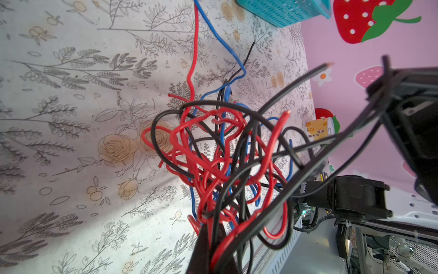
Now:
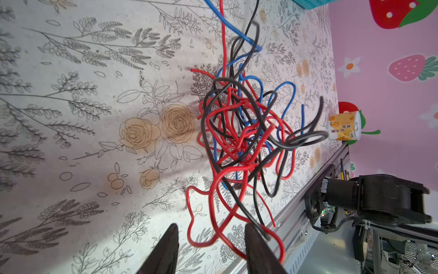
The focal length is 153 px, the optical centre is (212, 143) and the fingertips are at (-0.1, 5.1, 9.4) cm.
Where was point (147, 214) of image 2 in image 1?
[125, 223]
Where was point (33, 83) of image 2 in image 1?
[14, 108]
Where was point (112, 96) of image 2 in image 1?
[91, 115]
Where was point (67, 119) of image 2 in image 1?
[47, 138]
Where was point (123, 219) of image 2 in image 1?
[102, 228]
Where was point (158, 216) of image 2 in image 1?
[137, 224]
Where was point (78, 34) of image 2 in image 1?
[58, 62]
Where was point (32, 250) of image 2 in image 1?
[12, 262]
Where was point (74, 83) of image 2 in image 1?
[54, 106]
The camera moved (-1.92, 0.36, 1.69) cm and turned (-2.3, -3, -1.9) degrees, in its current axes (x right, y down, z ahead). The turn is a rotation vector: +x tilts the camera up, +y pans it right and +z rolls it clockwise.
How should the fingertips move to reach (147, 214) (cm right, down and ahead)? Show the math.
In image 1: (125, 223)
Lens distortion: small, but non-square pixels can throw off triangulation
Depth ≈ 13.9 cm
Right of the camera ≈ -5.9 cm
Down from the camera ≈ 5.9 cm
From the fingertips = (right, down, depth) - fingertips = (-5.9, 5.9, 13.9) - (-0.1, 5.1, 9.4) = (-5.8, 0.8, 4.5) cm
Between the fingers? no
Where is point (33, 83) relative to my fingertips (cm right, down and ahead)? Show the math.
In image 1: (14, 108)
Lens distortion: small, but non-square pixels can throw off triangulation
Depth ≈ 9.8 cm
Right of the camera ≈ -11.5 cm
Down from the camera ≈ -3.7 cm
From the fingertips = (right, down, depth) - fingertips = (-11.5, -3.7, 9.8) - (-0.1, 5.1, 9.4) = (-11.4, -8.8, 0.4) cm
Between the fingers? no
